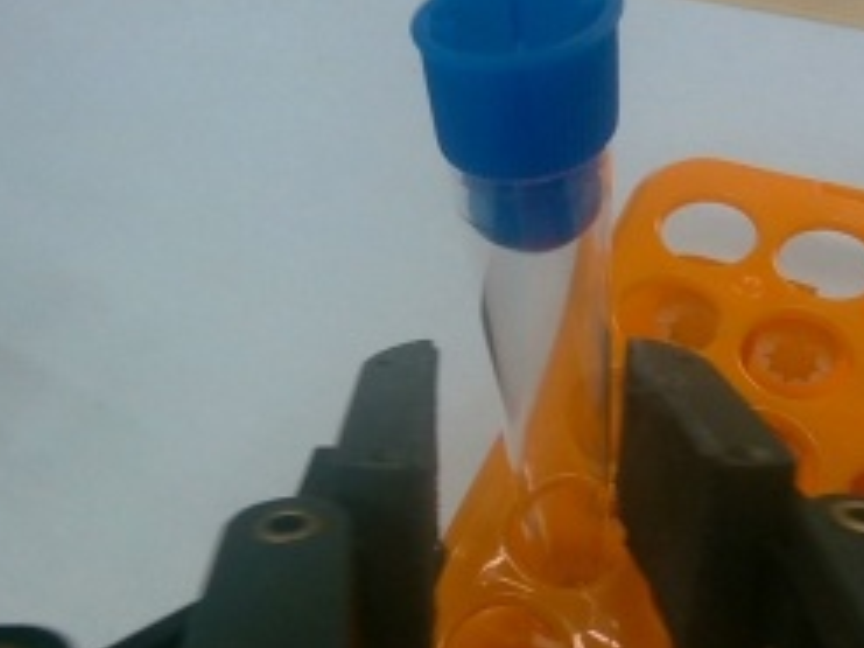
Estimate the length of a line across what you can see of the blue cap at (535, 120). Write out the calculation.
Physical size ≈ 1.3 cm
Endpoints: (435, 120), (613, 120)
Size in the image = 613 - 435 = 178 px
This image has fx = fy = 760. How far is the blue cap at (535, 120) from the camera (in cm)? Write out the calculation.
Distance from the camera = focal length × physical size / size in the image = 760 × 1.3 / 178 = 5.6 cm
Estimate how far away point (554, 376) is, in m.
0.077
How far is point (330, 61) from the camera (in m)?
0.275
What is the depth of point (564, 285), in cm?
6.6
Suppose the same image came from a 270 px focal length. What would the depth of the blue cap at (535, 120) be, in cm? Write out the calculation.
Distance from the camera = focal length × physical size / size in the image = 270 × 1.3 / 178 = 2.0 cm
